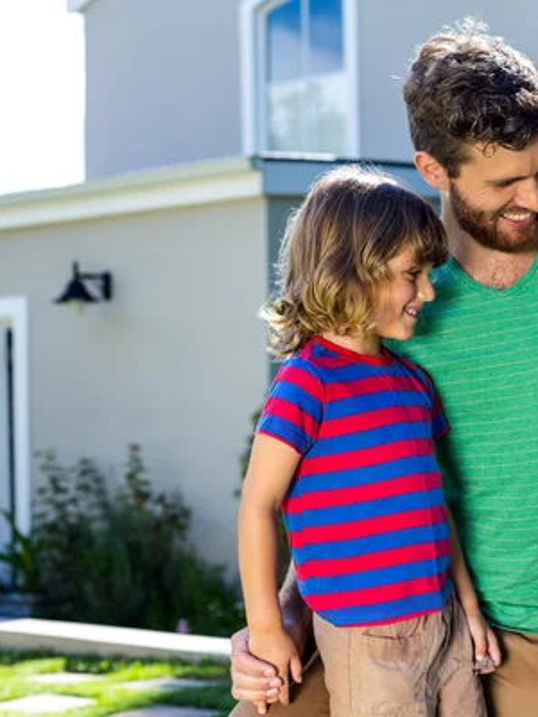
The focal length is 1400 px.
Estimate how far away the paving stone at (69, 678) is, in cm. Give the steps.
Endpoints: (26, 677), (103, 678)
Actual size: about 38.4 cm
Apparent size = sqrt((103 - 26)^2 + (678 - 677)^2) = 77 px
Distance from the camera = focal length * actual size / apparent size = 1400 * 38.4 / 77 = 698.2 cm
